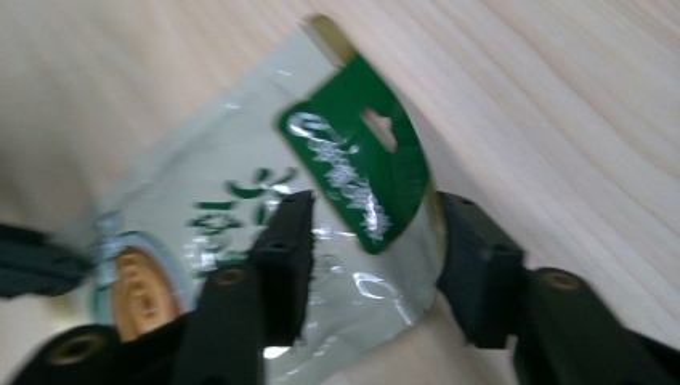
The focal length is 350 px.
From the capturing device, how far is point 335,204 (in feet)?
0.47

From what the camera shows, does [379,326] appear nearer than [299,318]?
No

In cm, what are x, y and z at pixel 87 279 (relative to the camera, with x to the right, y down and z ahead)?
(-11.6, 4.0, 15.9)

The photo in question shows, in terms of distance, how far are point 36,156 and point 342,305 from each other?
18.2cm

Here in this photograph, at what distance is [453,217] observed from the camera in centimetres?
9.0

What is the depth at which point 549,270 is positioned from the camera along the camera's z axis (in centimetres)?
7.0

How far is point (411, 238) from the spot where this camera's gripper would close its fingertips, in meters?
0.02

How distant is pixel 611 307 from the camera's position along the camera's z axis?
11.9 cm

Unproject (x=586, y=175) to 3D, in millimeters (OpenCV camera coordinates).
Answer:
(90, -7, 126)

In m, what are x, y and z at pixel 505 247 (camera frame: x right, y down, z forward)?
(0.035, 0.011, 0.072)

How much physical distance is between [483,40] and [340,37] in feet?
0.20

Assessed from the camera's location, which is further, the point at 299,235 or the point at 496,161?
the point at 496,161

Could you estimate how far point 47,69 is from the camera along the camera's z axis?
0.630 feet

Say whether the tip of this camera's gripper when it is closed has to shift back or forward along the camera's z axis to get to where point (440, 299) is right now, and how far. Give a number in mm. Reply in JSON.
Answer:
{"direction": "forward", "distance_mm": 18}

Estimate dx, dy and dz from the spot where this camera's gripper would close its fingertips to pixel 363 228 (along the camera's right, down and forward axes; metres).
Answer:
(0.001, 0.006, 0.027)

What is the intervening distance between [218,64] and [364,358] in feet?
0.48

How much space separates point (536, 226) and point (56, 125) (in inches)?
9.30

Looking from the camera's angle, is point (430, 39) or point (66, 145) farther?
point (66, 145)

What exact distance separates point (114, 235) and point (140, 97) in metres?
0.07

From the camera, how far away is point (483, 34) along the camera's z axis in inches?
5.53

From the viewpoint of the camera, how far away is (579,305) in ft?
0.20

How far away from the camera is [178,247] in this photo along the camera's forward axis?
0.518ft

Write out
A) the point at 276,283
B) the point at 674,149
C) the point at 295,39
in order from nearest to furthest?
the point at 276,283, the point at 674,149, the point at 295,39

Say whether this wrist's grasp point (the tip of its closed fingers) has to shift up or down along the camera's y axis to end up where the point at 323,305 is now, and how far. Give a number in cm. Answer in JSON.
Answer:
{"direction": "down", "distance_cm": 3.7}

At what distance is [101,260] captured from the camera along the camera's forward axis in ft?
0.53

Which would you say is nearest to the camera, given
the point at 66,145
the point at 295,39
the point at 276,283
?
the point at 276,283
